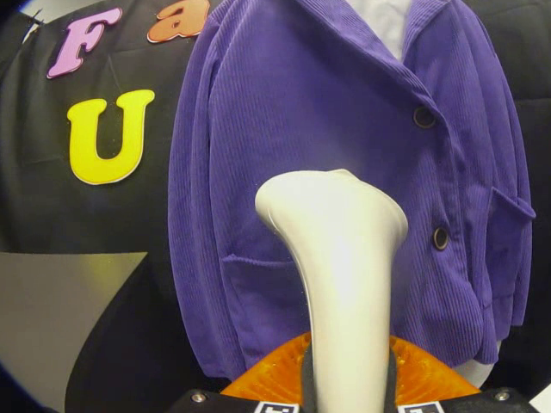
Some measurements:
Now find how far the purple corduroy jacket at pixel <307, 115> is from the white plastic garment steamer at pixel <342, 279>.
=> around 0.164 metres
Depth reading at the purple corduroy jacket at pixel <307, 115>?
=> around 0.225 metres
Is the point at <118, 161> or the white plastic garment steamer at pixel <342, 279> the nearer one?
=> the white plastic garment steamer at pixel <342, 279>
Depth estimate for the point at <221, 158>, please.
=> around 0.222 metres
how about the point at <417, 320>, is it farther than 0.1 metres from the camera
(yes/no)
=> yes
